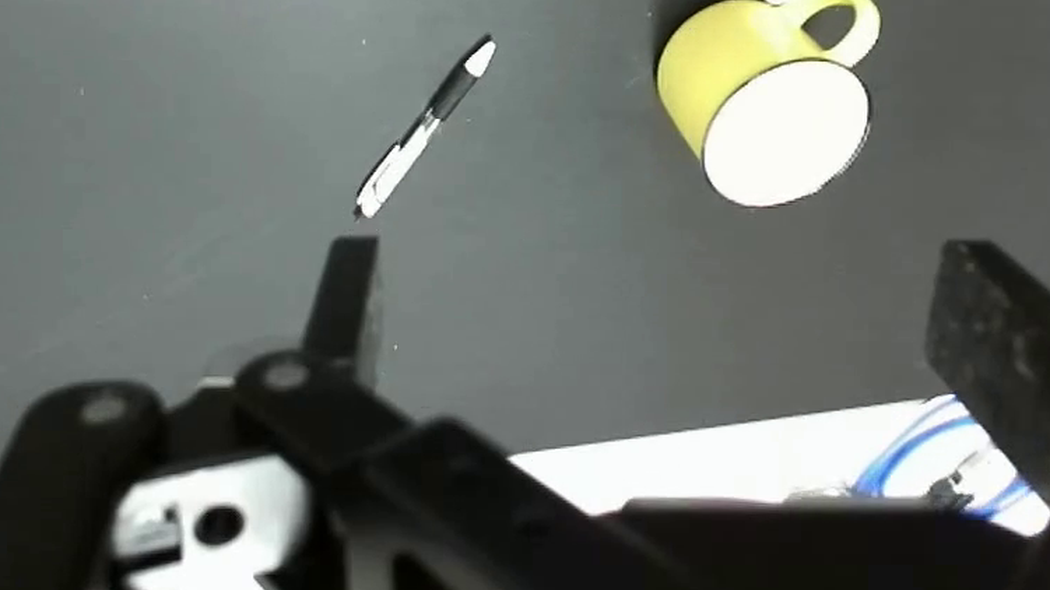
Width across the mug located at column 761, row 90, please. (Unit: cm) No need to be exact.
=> 10 centimeters
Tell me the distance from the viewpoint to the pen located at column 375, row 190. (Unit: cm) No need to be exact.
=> 61 centimeters
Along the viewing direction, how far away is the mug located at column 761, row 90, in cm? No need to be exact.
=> 53 centimeters
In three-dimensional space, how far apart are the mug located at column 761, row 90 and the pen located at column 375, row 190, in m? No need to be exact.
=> 0.23 meters
